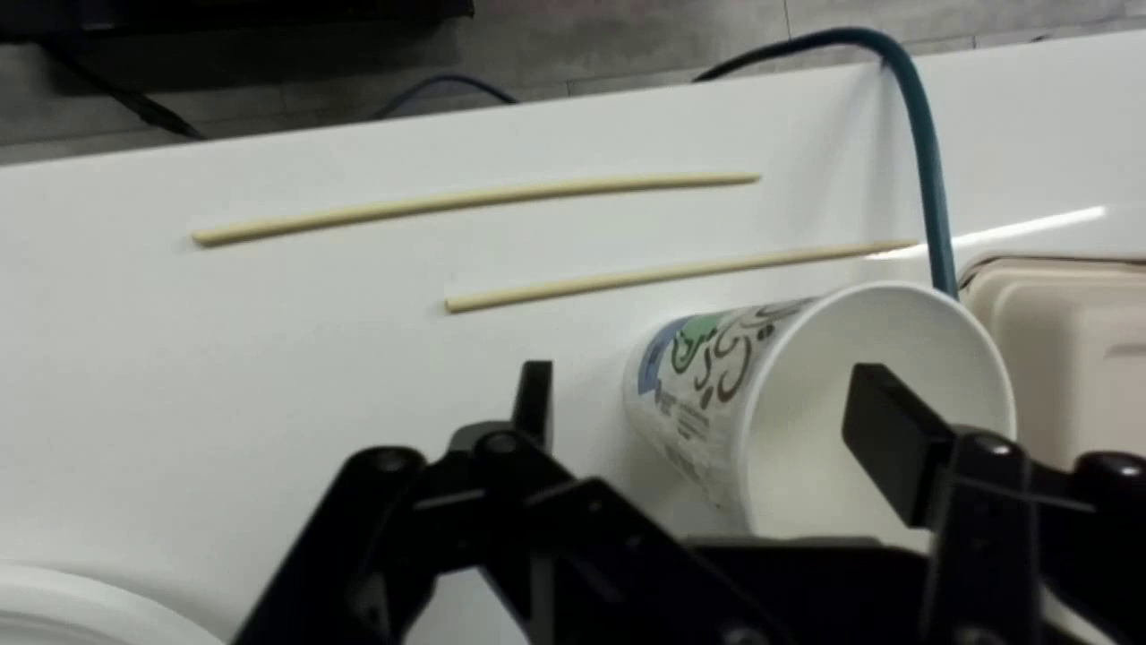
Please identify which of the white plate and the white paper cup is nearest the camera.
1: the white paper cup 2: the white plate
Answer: 1
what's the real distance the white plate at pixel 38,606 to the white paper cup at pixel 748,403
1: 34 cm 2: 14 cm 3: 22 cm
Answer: 3
